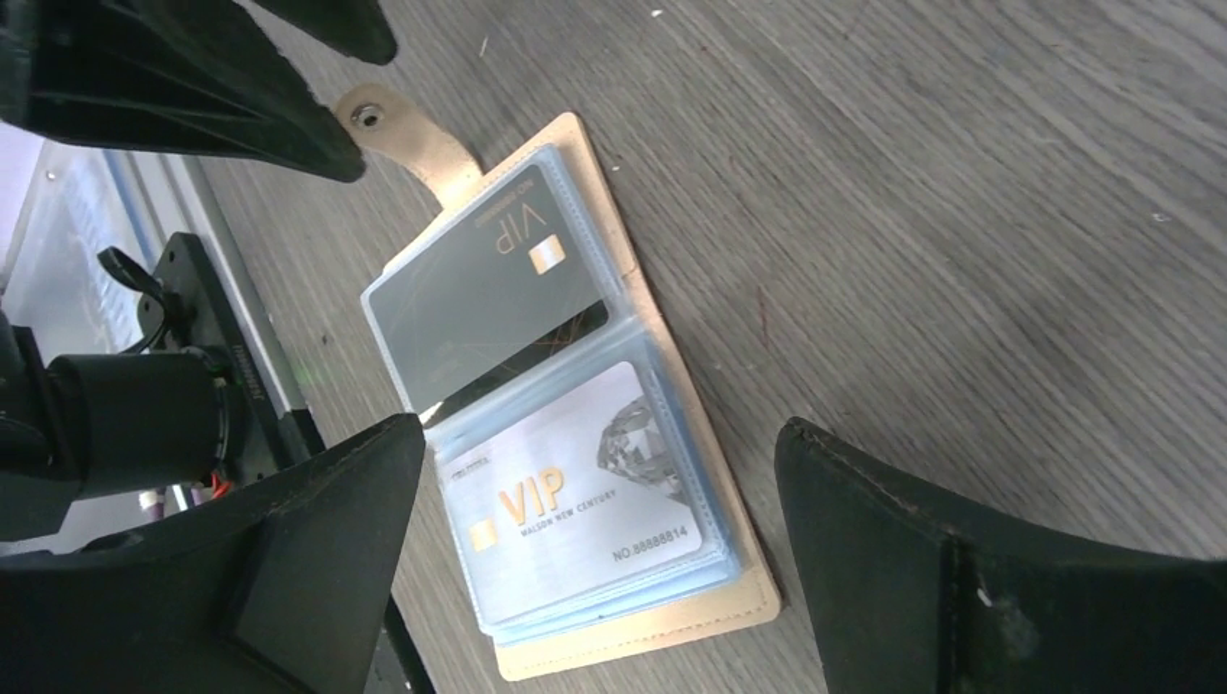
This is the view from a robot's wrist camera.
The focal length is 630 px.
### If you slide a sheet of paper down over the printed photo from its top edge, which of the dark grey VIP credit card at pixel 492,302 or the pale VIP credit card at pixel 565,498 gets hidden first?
the dark grey VIP credit card

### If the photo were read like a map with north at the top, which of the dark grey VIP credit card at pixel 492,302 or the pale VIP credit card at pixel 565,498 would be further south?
the pale VIP credit card

